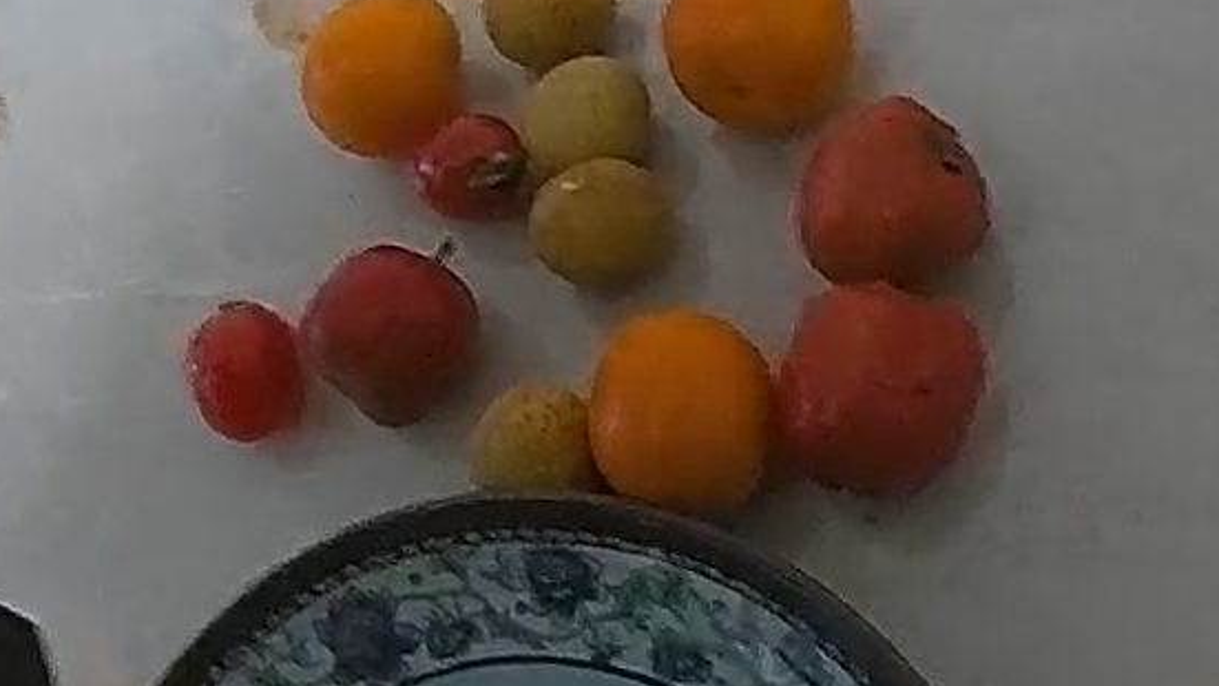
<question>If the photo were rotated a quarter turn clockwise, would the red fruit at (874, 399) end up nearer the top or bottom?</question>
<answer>bottom</answer>
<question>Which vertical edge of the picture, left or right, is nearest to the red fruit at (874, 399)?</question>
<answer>right</answer>
